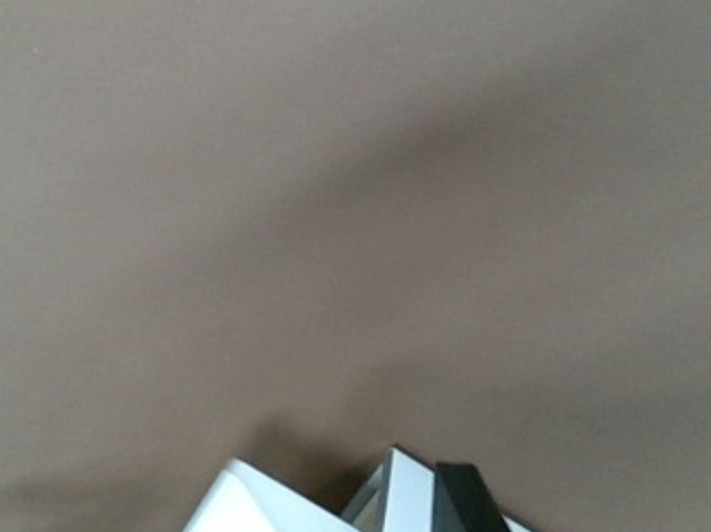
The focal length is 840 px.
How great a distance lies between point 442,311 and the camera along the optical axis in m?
0.512

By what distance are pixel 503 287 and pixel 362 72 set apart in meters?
0.149

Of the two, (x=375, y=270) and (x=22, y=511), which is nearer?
(x=375, y=270)

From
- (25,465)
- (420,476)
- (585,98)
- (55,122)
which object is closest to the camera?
(585,98)

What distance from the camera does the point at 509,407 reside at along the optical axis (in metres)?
0.534

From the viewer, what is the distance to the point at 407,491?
0.520 metres

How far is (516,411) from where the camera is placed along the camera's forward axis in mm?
534

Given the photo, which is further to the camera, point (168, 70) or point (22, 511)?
point (22, 511)

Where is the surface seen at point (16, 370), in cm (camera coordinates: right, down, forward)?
(-23.6, 7.3, 57.2)

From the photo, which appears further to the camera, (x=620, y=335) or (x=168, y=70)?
(x=620, y=335)

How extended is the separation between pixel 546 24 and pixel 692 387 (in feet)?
0.743

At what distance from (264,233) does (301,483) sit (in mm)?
181

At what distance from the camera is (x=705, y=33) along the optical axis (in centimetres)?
43.0

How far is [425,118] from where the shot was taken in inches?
18.28

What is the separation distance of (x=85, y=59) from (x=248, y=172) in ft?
0.385

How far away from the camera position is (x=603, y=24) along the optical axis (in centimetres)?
43.4

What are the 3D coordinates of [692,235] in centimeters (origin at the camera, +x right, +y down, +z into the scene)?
(17.9, -1.8, 47.5)

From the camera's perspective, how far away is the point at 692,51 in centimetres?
43.4

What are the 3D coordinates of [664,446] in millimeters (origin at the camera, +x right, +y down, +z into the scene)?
(179, 104, 531)

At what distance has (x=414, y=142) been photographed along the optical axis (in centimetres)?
47.1

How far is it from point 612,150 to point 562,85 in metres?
0.045

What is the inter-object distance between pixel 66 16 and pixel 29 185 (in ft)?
0.372

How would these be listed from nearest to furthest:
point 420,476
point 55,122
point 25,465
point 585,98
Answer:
point 585,98 → point 55,122 → point 420,476 → point 25,465
